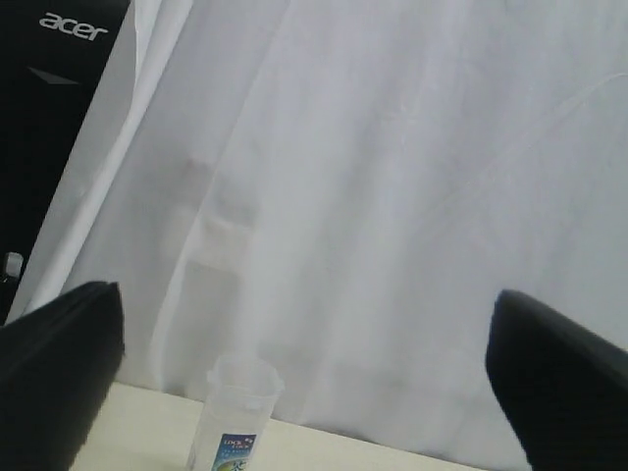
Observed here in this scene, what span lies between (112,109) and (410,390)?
1.985ft

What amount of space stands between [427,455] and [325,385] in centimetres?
22.1

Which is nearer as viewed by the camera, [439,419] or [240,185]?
[240,185]

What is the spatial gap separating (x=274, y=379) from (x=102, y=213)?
0.319m

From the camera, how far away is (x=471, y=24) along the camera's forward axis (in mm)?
656

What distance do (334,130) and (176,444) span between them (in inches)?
18.57

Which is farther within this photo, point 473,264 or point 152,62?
point 473,264

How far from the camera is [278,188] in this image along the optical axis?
672 millimetres

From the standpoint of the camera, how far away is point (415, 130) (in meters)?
0.682

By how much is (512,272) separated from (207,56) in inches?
21.48

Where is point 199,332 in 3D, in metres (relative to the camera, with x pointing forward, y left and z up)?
(0.716, 0.166, -0.175)

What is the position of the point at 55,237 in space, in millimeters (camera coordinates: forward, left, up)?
(637, 336, -32)

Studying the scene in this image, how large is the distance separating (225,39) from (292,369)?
19.21 inches

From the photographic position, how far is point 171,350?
719 millimetres

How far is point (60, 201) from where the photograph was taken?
24.82 inches

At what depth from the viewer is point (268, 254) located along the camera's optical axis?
695 millimetres

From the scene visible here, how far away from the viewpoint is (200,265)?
0.682 meters

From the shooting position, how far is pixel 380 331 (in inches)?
29.59

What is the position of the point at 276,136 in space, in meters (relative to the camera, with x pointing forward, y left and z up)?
(0.654, 0.049, 0.104)

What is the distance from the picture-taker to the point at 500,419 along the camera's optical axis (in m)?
0.812

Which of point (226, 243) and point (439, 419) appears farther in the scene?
point (439, 419)
